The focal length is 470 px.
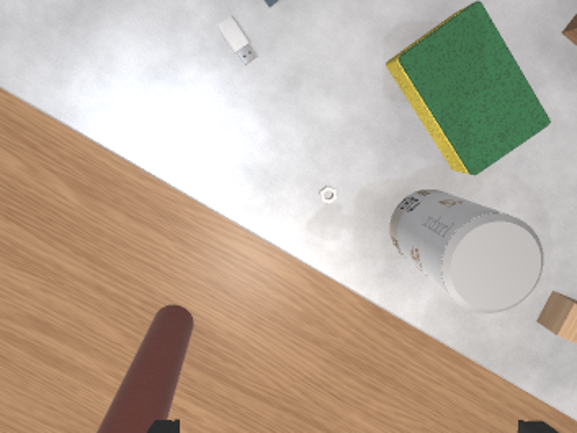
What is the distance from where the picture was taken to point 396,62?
367 millimetres

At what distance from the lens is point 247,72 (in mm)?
387

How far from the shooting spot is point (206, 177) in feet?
1.314

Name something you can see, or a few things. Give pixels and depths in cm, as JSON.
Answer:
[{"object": "block", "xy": [571, 319], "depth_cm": 41.8}, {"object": "sponge", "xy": [468, 90], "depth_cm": 36.5}, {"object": "can", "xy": [468, 249], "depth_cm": 30.2}, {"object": "nut", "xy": [330, 198], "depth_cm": 40.8}, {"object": "plug", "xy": [237, 40], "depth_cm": 37.4}]

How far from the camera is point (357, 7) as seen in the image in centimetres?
38.4

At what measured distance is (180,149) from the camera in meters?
0.394

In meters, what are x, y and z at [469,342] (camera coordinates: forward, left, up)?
(0.450, -0.166, -0.116)

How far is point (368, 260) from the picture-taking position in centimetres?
42.7

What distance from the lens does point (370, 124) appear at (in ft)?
1.323

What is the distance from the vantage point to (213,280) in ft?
3.427
